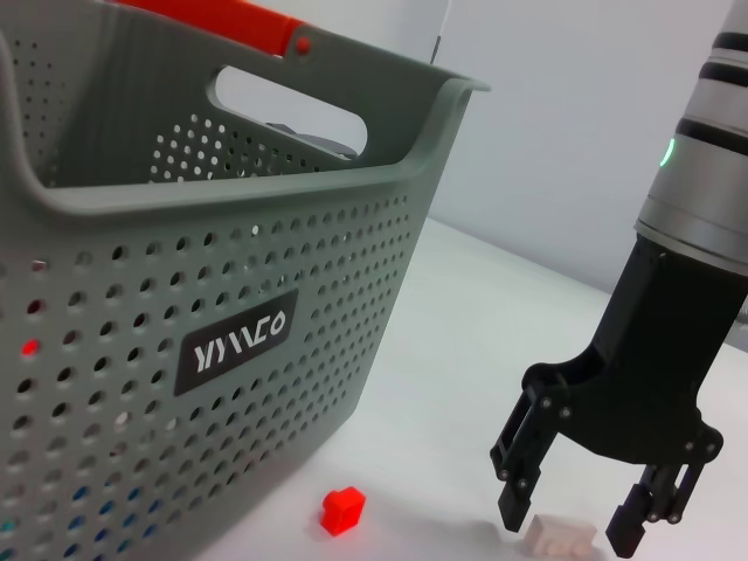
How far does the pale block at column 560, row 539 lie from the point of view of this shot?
Roughly 342 mm
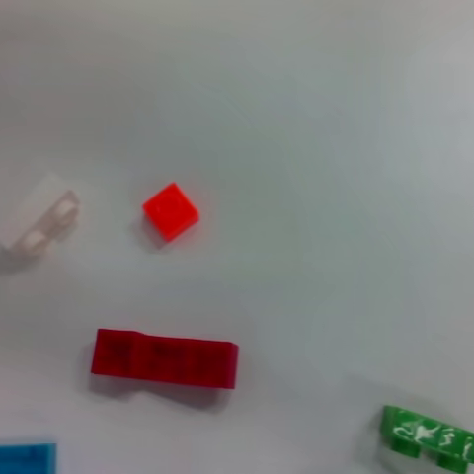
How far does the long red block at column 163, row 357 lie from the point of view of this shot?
Roughly 208 mm
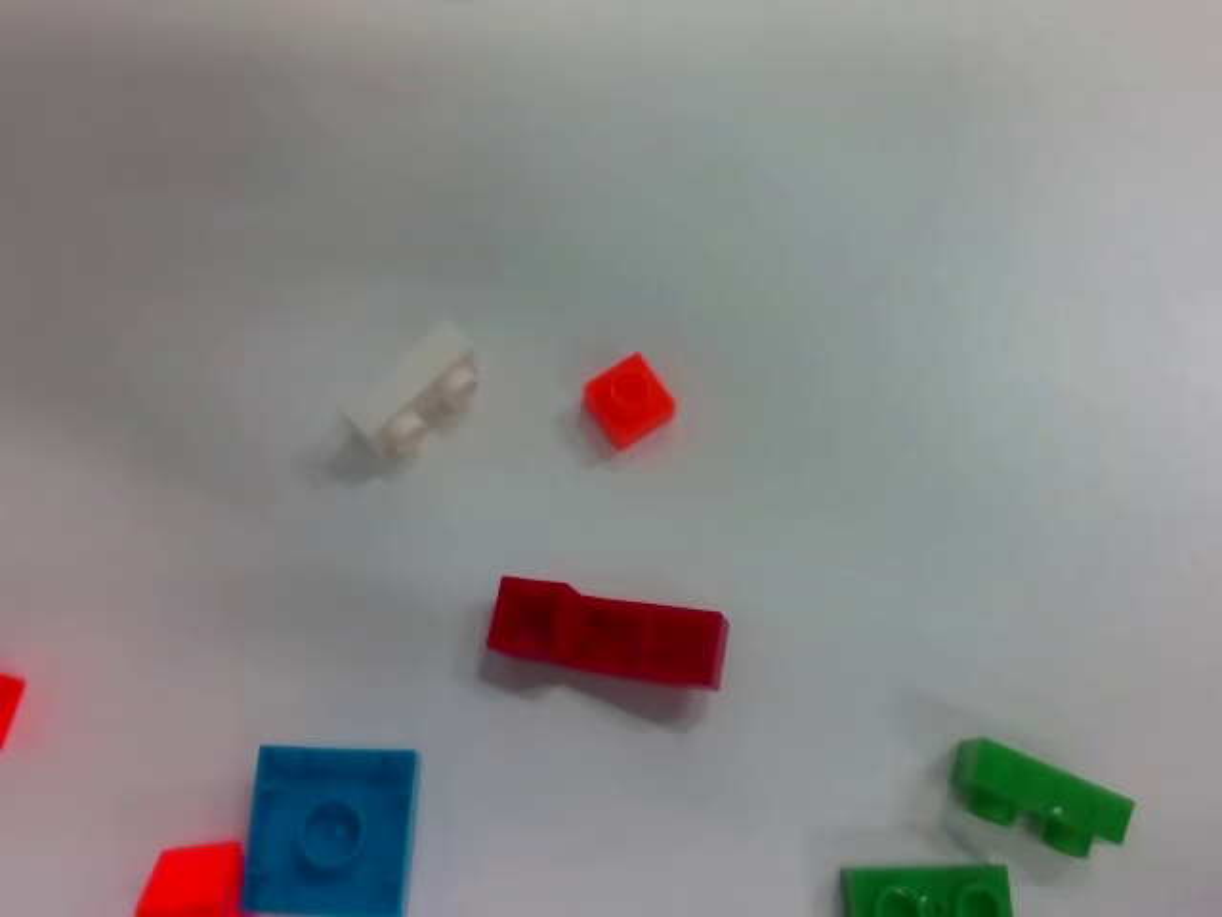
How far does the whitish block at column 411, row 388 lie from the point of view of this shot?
Roughly 256 mm
